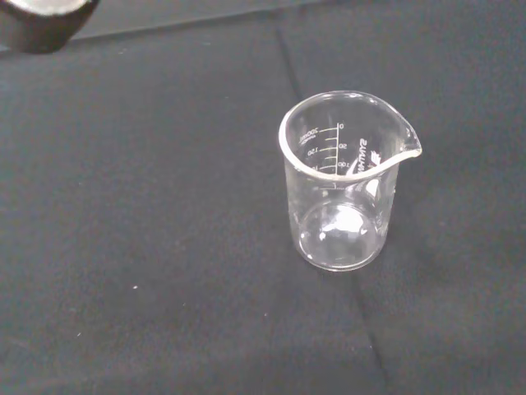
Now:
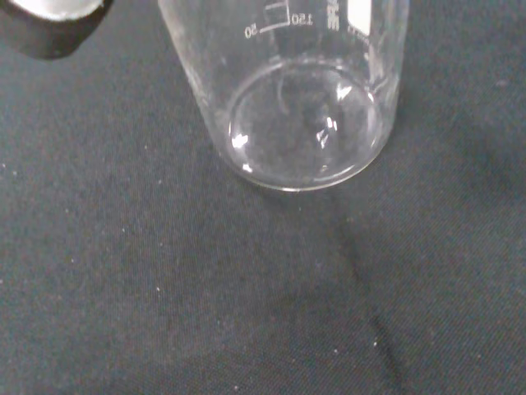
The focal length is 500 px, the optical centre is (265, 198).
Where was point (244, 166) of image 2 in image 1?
[308, 255]
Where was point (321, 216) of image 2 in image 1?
[347, 285]
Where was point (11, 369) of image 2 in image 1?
[196, 346]
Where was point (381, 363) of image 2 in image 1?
[373, 355]
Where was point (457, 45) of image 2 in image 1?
[420, 201]
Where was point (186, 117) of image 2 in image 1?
[276, 226]
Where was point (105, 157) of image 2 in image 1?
[234, 244]
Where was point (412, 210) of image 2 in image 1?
[392, 286]
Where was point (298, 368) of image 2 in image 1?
[335, 355]
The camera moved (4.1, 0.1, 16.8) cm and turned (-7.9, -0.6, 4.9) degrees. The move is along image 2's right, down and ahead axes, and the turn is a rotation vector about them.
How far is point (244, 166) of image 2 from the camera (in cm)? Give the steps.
In image 1: (308, 255)
Lens distortion: small
Corrected for the turn = (308, 255) rotated by (7.9, 0.6, -4.9) degrees = (315, 182)
Disparity in x = 315 − 244 = 71 px
Pixels from centre = 315 − 265 = 50 px
Depth = (focal length × move right − pixels from centre × move ahead) ÷ disparity = (500 × 4.1 − 50 × 16.8) ÷ 71 = (2050 − 840) ÷ 71 = 1210 ÷ 71 = 17.0 cm
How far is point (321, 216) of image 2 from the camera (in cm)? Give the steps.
In image 1: (347, 285)
Lens distortion: small
Corrected for the turn = (347, 285) rotated by (7.9, 0.6, -4.9) degrees = (355, 208)
Disparity in x = 355 − 321 = 34 px
Pixels from centre = 355 − 265 = 90 px
Depth = (focal length × move right − pixels from centre × move ahead) ÷ disparity = (500 × 4.1 − 90 × 16.8) ÷ 34 = (2050 − 1512) ÷ 34 = 538 ÷ 34 = 15.8 cm
